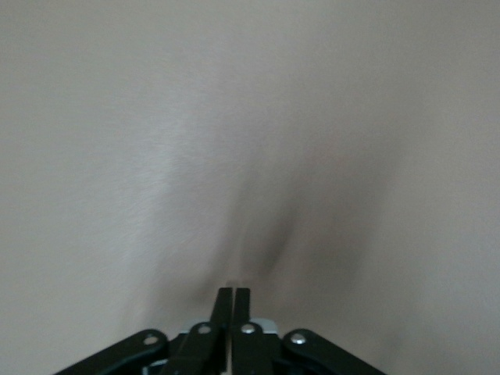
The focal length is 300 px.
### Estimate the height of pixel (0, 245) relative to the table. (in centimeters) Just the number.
0

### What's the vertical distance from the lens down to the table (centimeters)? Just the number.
16

